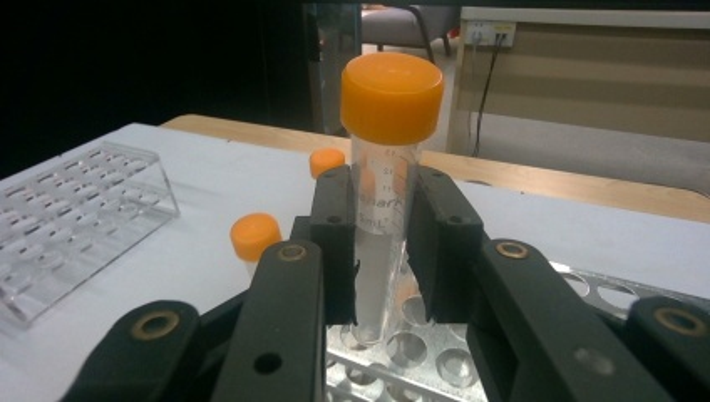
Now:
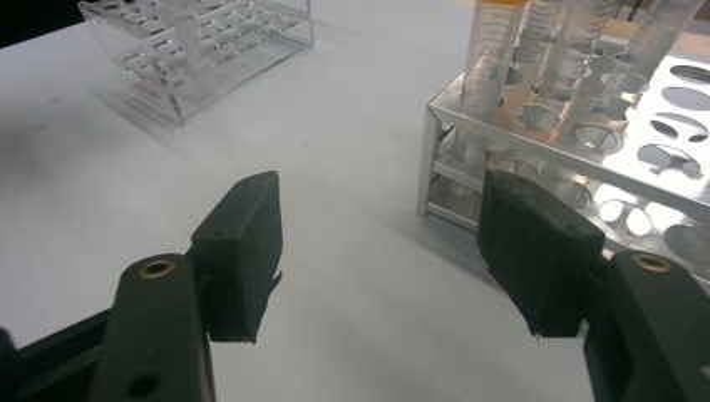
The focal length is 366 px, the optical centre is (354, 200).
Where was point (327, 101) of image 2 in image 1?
[187, 275]
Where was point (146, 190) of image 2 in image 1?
out of view
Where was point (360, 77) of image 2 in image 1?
[221, 244]
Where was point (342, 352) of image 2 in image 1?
out of view
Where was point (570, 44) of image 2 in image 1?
hidden
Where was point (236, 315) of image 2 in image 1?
on the gripper
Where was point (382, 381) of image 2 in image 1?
out of view
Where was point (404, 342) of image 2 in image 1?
out of view
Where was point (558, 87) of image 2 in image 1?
hidden
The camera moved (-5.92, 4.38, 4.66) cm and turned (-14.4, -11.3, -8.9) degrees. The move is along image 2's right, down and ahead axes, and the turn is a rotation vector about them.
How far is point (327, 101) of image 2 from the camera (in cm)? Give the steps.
In image 1: (187, 275)
Lens distortion: small
With the camera's turn undone = (187, 275) rotated by (14.4, 11.3, 8.9) degrees = (268, 161)
Parallax in y = 161 - 101 = 60 px
Pixels from centre = 161 - 200 = -39 px
Depth = (focal length * move down - pixels from centre * move ahead) / parallax = (366 * 4.38 - (-39) * 4.66) / 60 = (1603.08 - (-181.74)) / 60 = 1784.82 / 60 = 29.7 cm
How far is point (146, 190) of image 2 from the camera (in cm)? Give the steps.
In image 1: out of view, so can't triangulate
Depth by eye ≈ 23.5 cm
